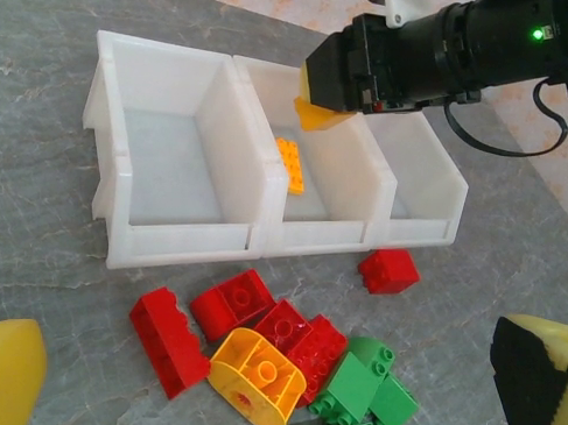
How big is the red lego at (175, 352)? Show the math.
Physical size ≈ 6.4 cm
Endpoints: (146, 294), (192, 386)
Size in the image = √((192 − 146)² + (386 − 294)²) = 103 px
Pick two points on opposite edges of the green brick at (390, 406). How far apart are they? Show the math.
Physical size ≈ 3.0 cm
Endpoints: (376, 392), (405, 421)
Size in the image = √((405 − 376)² + (421 − 392)²) = 41 px
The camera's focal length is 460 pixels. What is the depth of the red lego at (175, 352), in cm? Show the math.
Depth = focal length × physical size ÷ size in the image = 460 × 6.4 ÷ 103 = 28.6 cm
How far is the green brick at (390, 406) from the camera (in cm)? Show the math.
Depth = focal length × physical size ÷ size in the image = 460 × 3.0 ÷ 41 = 33.7 cm
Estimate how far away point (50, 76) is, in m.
0.41
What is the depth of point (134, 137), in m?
0.41
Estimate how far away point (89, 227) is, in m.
0.34
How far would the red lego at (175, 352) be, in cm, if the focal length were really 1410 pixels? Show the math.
Depth = focal length × physical size ÷ size in the image = 1410 × 6.4 ÷ 103 = 87.6 cm
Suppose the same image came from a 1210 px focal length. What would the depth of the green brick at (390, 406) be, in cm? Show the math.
Depth = focal length × physical size ÷ size in the image = 1210 × 3.0 ÷ 41 = 88.5 cm
